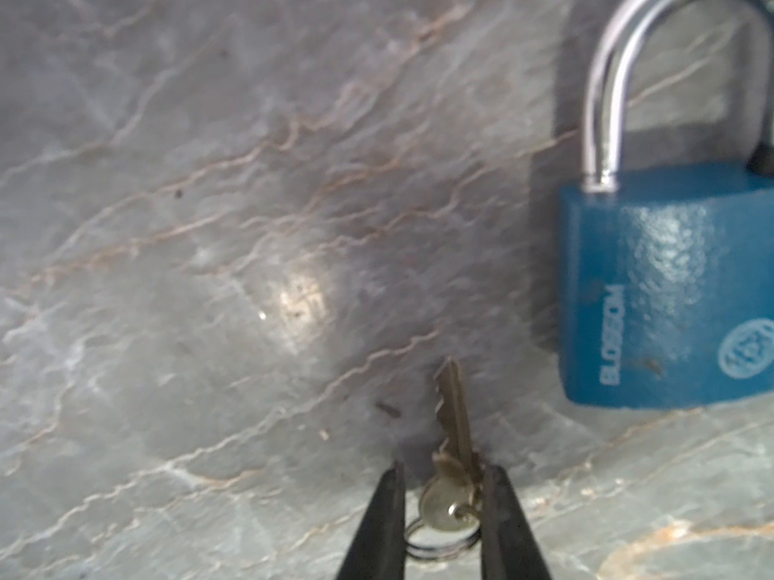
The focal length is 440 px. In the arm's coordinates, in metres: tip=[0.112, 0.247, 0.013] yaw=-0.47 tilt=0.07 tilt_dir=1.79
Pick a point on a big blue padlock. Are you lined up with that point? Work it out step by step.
Big blue padlock: at (688, 246)
Spot straight below the gripper: (436, 486)
Gap right in the image ≈ 0.036 m
Gap up in the image ≈ 0.059 m
Image right, in the arm's axes = (cos(yaw), sin(yaw)) = (cos(-0.47), sin(-0.47)) = (0.892, -0.453)
Image up, in the arm's axes = (-sin(yaw), cos(yaw)) = (0.453, 0.892)
Move = gap right · image right + gap up · image up = 0.036 · (0.892, -0.453) + 0.059 · (0.453, 0.892) = (0.059, 0.036) m
Goal = tip + move = (0.112, 0.247) + (0.059, 0.036) = (0.171, 0.283) m
Length of the move = √(0.059² + 0.036²) = 0.069 m
Lined up (within 0.02 m)? 0.069 ≥ 0.02, so no
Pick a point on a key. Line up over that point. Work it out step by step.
Key: at (454, 489)
Spot straight below the gripper: (436, 486)
Gap right in the image ≈ 0.004 m
Gap up in the image ≈ 0.000 m
Image right, in the arm's axes = (cos(yaw), sin(yaw)) = (cos(-0.47), sin(-0.47)) = (0.892, -0.453)
Image up, in the arm's axes = (-sin(yaw), cos(yaw)) = (0.453, 0.892)
Move = gap right · image right + gap up · image up = 0.004 · (0.892, -0.453) + 0.000 · (0.453, 0.892) = (0.004, -0.002) m
Goal = tip + move = (0.112, 0.247) + (0.004, -0.002) = (0.116, 0.245) m
Length of the move = √(0.004² + (-0.002)²) = 0.004 m
Already lined up (within 0.02 m)? 0.004 < 0.02, so yes
